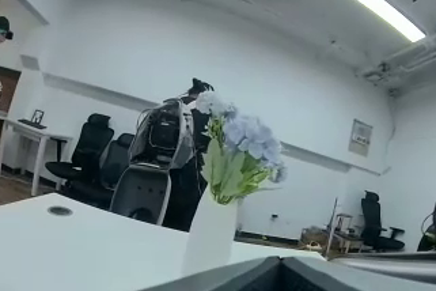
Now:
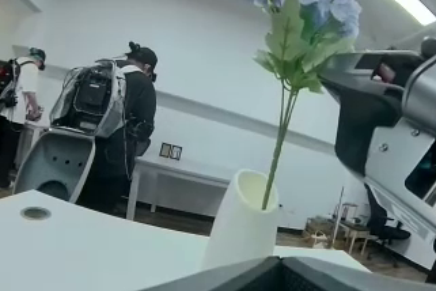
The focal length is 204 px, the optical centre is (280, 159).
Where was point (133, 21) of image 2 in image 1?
[139, 38]
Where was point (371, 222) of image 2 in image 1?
[365, 232]
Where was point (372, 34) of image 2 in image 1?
[364, 51]
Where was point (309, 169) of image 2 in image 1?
[305, 181]
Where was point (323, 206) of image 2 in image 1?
[319, 217]
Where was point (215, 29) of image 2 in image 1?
[215, 47]
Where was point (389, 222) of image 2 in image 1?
[383, 232]
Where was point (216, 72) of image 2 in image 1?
[216, 89]
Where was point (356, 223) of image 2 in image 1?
[350, 234]
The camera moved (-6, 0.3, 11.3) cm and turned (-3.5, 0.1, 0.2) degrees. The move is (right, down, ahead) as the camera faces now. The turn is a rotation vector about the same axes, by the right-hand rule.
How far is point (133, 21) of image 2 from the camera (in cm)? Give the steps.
In image 1: (139, 38)
Lens distortion: too large to triangulate
Estimated depth ≈ 200.6 cm
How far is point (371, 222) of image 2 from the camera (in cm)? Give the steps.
In image 1: (365, 232)
Lens distortion: too large to triangulate
Estimated depth ≈ 277.8 cm
